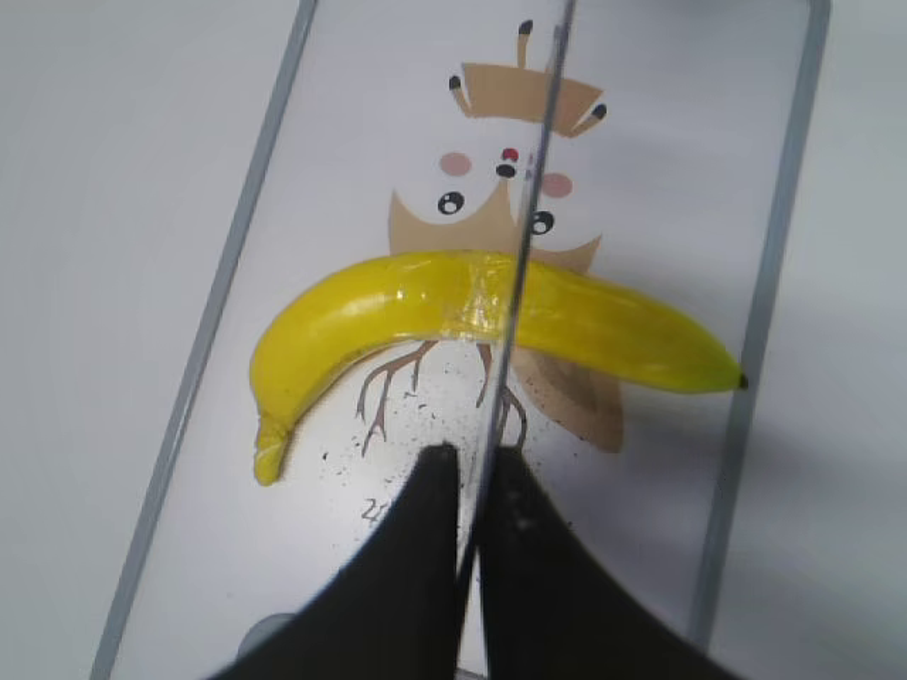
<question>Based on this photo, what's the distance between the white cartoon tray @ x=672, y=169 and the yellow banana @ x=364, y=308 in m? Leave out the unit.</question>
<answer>0.136</answer>
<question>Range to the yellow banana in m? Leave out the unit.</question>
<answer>0.253</answer>
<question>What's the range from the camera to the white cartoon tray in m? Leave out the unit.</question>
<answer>0.282</answer>
